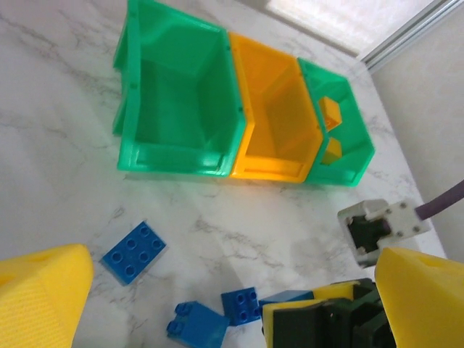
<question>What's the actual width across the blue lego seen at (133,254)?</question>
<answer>Around 31 mm.</answer>
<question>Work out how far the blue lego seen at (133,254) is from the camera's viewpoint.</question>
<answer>Around 244 mm.</answer>
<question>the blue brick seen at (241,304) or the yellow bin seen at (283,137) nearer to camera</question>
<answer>The blue brick.</answer>
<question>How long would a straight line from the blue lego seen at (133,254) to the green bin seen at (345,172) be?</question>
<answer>Around 322 mm.</answer>
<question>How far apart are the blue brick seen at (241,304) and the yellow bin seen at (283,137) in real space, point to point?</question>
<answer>Around 237 mm.</answer>
